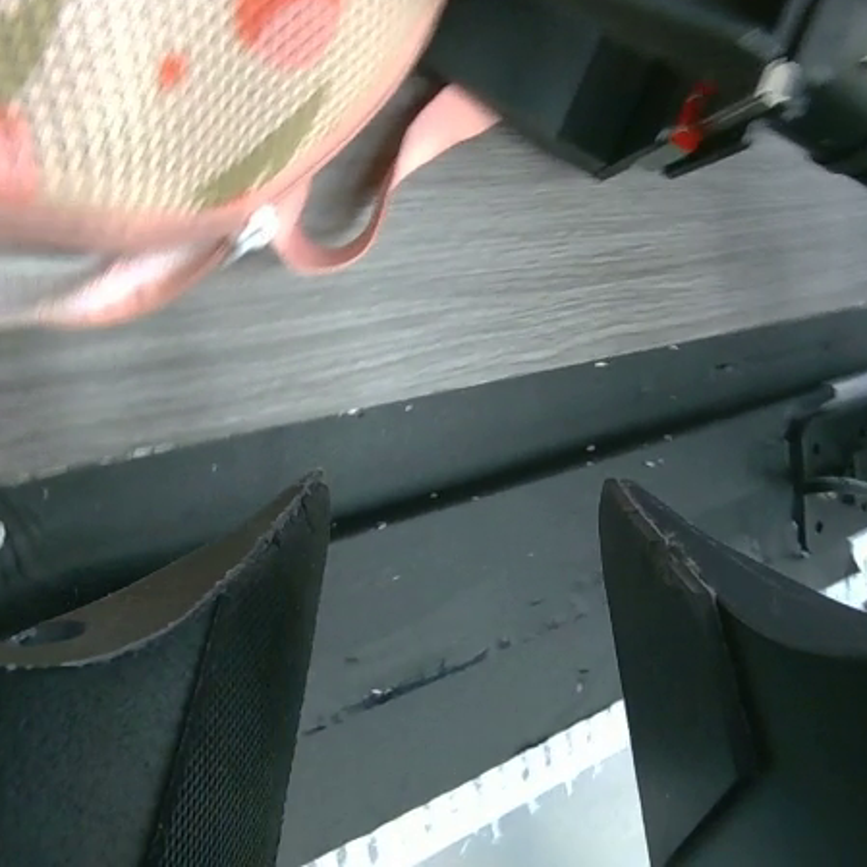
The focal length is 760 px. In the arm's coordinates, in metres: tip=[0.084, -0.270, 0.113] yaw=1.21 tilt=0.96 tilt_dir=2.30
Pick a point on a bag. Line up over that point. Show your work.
Bag: at (111, 118)
Going straight down, the gripper lands at: (284, 448)
Error right in the picture ≈ -0.060 m
Error up in the picture ≈ 0.068 m
Picture right, in the arm's axes = (cos(yaw), sin(yaw)) = (cos(1.21), sin(1.21)) = (0.353, 0.936)
Picture up, in the arm's axes = (-sin(yaw), cos(yaw)) = (-0.936, 0.353)
Move = error right × picture right + error up × picture up = -0.060 × (0.353, 0.936) + 0.068 × (-0.936, 0.353) = (-0.085, -0.032) m
Goal = tip + move = (0.084, -0.270) + (-0.085, -0.032) = (-0.001, -0.302) m
Distance to move = √((-0.085)² + (-0.032)²) = 0.091 m
Lined up before moving (within 0.02 m)? 0.091 ≥ 0.02, so no
